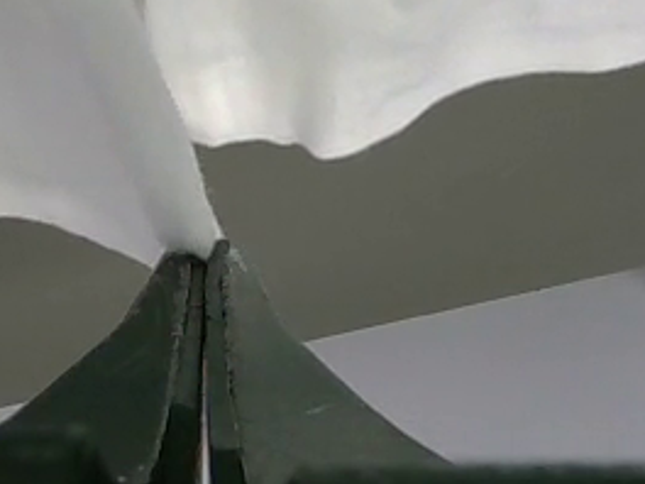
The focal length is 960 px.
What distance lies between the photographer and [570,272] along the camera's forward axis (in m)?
0.34

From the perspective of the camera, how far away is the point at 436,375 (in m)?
0.41

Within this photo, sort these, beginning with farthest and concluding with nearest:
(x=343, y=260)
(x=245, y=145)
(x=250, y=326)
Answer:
1. (x=343, y=260)
2. (x=245, y=145)
3. (x=250, y=326)

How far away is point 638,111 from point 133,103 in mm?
167

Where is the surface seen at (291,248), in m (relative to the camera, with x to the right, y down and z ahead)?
(-0.009, 0.001, 0.275)

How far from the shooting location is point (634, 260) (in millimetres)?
347

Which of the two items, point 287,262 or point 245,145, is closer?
point 245,145

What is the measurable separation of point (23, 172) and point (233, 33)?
0.05m

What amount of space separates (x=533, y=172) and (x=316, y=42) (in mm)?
116

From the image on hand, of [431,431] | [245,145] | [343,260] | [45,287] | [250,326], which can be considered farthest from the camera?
[431,431]

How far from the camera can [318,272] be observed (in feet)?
0.96

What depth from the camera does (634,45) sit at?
0.686ft

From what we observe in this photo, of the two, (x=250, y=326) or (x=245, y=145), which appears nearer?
(x=250, y=326)

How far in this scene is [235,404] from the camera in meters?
0.09

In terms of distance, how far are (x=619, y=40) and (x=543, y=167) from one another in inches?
2.79

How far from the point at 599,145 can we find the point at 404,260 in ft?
0.22

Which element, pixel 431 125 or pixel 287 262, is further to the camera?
pixel 287 262

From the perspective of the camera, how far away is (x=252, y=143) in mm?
230

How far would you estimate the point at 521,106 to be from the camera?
248 mm

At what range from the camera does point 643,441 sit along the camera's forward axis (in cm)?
41.0

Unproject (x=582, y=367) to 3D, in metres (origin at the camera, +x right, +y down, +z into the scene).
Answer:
(0.106, 0.051, 0.419)

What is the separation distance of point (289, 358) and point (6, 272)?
0.17 meters

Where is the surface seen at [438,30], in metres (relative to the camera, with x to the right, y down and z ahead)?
(0.022, -0.041, 0.184)
